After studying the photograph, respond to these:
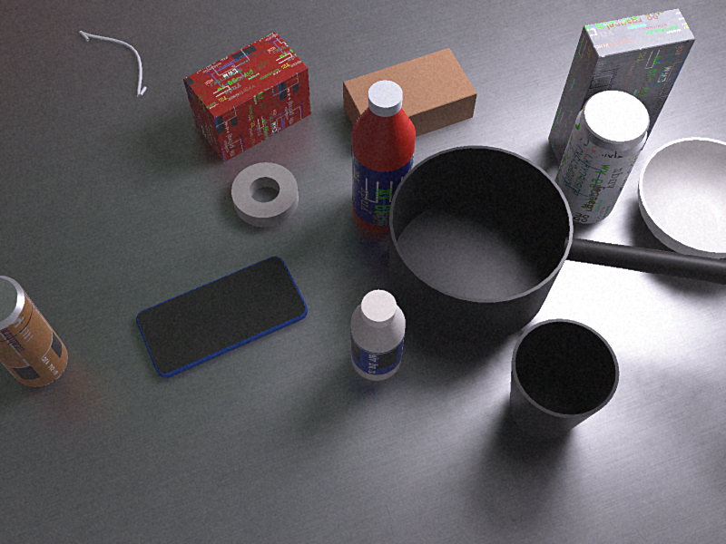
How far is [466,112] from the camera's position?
98.1cm

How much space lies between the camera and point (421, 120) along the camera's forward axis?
0.957m

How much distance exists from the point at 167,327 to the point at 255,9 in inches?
16.91

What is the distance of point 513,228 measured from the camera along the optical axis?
3.024ft

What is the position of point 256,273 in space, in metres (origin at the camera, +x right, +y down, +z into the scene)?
(-0.107, 0.001, 0.891)

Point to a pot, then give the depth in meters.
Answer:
(496, 244), 0.913 meters

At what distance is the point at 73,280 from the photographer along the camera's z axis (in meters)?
0.895

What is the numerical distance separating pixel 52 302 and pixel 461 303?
0.409 m

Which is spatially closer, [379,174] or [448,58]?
[379,174]

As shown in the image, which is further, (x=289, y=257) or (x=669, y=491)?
(x=289, y=257)

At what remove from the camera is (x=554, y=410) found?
82.9cm

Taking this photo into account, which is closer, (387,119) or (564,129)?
(387,119)

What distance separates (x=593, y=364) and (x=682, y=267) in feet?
0.381

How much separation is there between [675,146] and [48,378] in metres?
0.665

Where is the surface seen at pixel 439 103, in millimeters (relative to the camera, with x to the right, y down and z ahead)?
(82, -180, 949)

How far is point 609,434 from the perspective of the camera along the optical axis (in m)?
0.822

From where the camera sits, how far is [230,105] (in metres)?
0.902

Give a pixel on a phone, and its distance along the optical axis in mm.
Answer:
(220, 316), 868 mm

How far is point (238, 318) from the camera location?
867 millimetres
